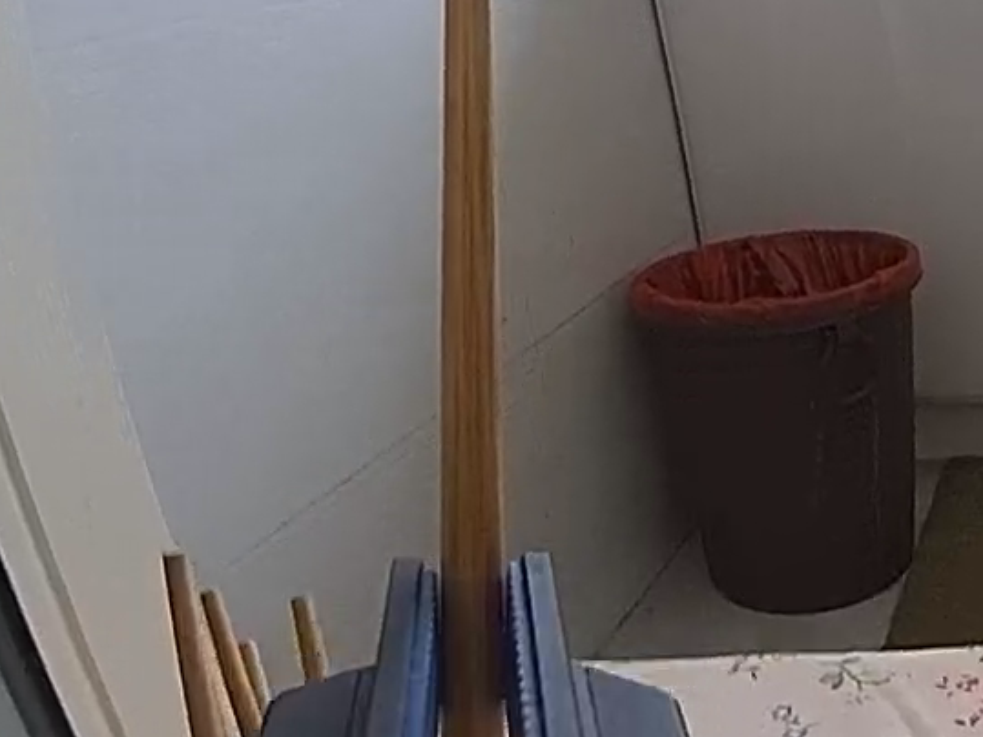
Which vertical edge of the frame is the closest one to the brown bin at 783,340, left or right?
Right
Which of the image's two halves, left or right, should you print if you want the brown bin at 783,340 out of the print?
Left
